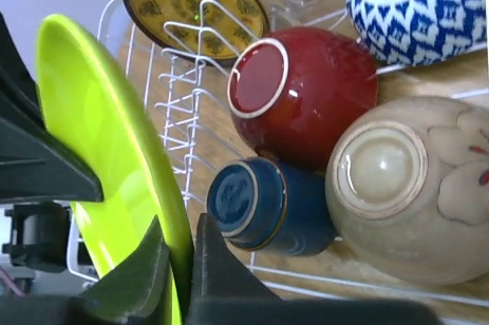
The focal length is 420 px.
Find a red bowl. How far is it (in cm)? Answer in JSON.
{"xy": [302, 83], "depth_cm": 27.3}
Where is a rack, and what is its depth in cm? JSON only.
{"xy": [485, 310], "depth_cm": 23.7}
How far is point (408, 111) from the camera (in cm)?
21.9
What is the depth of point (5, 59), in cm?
23.0
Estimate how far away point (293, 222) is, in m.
0.26
